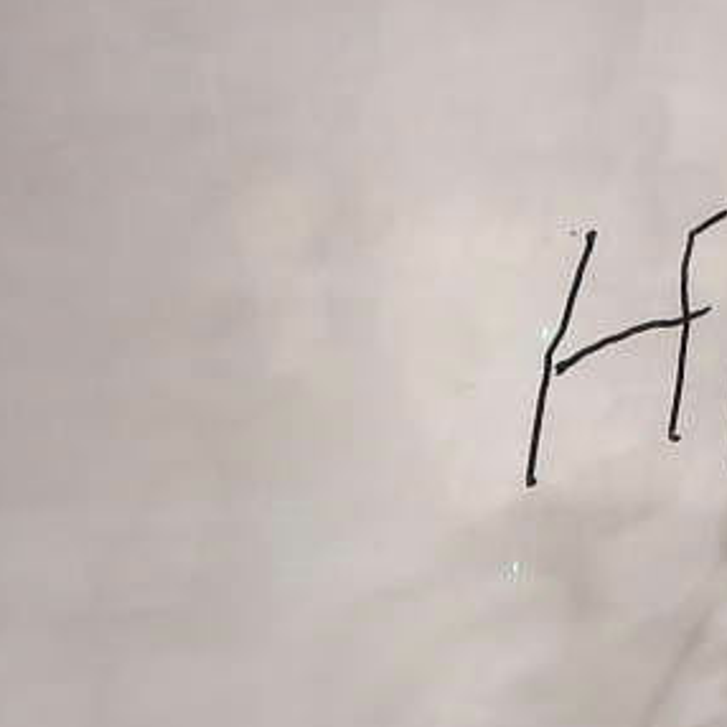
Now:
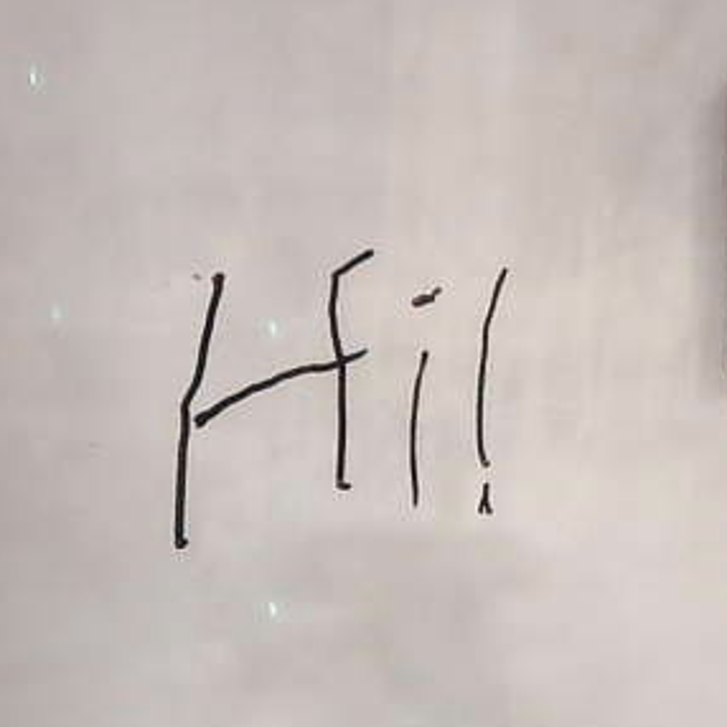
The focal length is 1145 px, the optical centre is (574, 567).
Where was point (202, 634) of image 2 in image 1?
[538, 567]
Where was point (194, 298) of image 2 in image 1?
[568, 254]
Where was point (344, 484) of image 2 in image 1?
[674, 436]
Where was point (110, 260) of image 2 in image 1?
[502, 216]
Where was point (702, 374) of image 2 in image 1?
out of view
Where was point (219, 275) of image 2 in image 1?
[592, 233]
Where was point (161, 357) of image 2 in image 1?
[534, 307]
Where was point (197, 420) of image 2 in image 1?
[557, 368]
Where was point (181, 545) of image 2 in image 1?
[530, 484]
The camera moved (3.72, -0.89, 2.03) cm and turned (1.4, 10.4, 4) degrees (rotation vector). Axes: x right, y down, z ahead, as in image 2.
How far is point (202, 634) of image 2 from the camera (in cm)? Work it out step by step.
Same point in image 1: (538, 567)
Lens distortion: small
With the camera's turn undone = (538, 567) rotated by (-1.4, -10.4, -4) degrees = (328, 605)
Disparity in x = 328 - 202 = 126 px
Pixels from centre = 328 - 574 = -246 px
Depth = (focal length × move right - pixels from centre × move ahead) / disparity = (1145 × 3.72 - (-246) × 2.03) / 126 = (4259.4 - (-499.38)) / 126 = 4758.78 / 126 = 37.8 cm
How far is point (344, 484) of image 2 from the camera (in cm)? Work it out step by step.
Same point in image 1: (674, 436)
Lens distortion: small
With the camera's turn undone = (674, 436) rotated by (-1.4, -10.4, -4) degrees = (457, 465)
Disparity in x = 457 - 344 = 113 px
Pixels from centre = 457 - 574 = -117 px
Depth = (focal length × move right - pixels from centre × move ahead) / disparity = (1145 × 3.72 - (-117) × 2.03) / 113 = (4259.4 - (-237.51)) / 113 = 4496.91 / 113 = 39.8 cm
